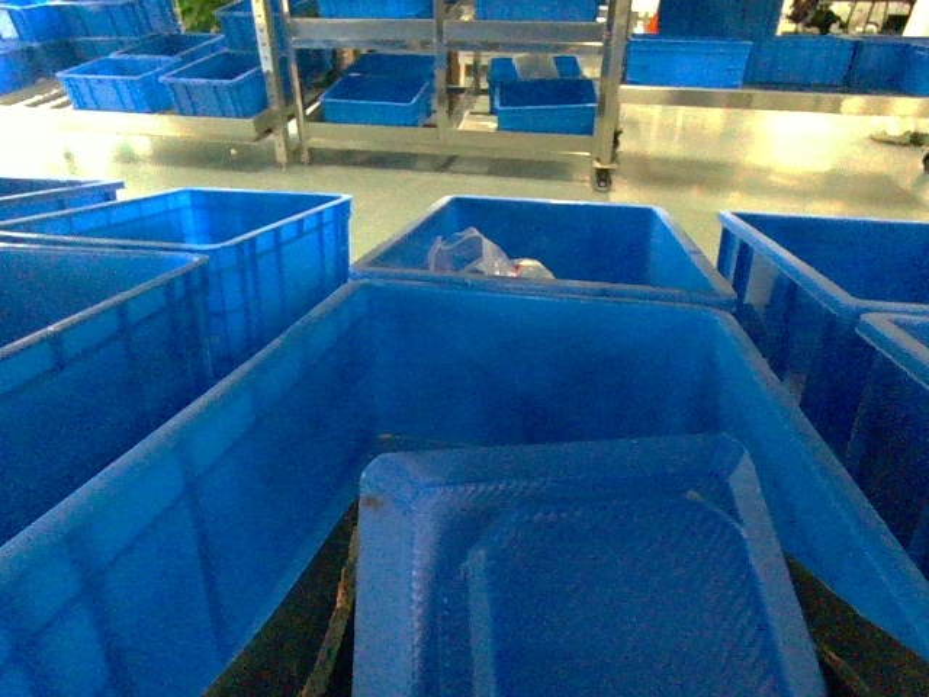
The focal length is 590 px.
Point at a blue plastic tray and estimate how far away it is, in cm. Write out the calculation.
Pixel: (514, 577)
Edge pixels: (358, 566), (784, 565)
Span in the image = sqrt((784 - 358)^2 + (566 - 565)^2) = 426 px
Real span: about 4.7 cm
Distance = focal length * real span / span in the image = 590 * 4.7 / 426 = 6.5 cm
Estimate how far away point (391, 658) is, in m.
0.060
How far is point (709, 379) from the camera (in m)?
0.448
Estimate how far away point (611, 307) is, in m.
0.487
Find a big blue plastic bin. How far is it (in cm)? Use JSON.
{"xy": [804, 275], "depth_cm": 55.2}
